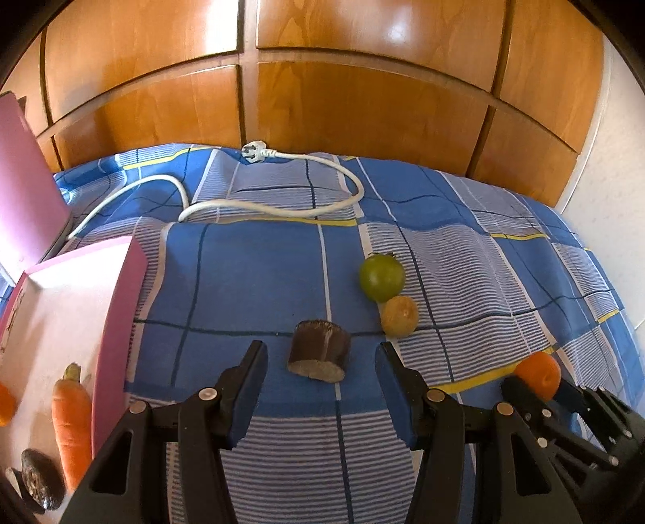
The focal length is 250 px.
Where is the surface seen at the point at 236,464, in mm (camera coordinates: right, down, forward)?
(-41, 92, 93)

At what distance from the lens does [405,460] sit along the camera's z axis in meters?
0.10

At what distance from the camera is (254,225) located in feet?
0.64

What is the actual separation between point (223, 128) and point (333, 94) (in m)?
0.16

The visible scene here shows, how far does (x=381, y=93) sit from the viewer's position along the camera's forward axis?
0.852ft

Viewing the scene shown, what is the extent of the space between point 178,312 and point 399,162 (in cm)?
32.8

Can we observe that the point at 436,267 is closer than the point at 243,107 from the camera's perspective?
Yes

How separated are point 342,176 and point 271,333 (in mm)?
204

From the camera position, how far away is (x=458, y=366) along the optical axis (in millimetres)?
139

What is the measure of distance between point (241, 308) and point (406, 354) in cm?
10.9

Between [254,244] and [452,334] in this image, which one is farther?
[254,244]

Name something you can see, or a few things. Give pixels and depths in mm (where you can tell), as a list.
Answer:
- smaller yellow-brown fruit [400,315]: 143 mm
- carrot [73,419]

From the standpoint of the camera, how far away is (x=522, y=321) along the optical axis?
0.536 ft

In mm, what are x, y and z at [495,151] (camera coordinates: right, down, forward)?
(320, -235, 322)

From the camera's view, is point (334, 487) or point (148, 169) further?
point (148, 169)

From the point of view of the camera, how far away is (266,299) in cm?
15.9

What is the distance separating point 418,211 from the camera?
242mm

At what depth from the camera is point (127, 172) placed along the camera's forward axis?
259 millimetres
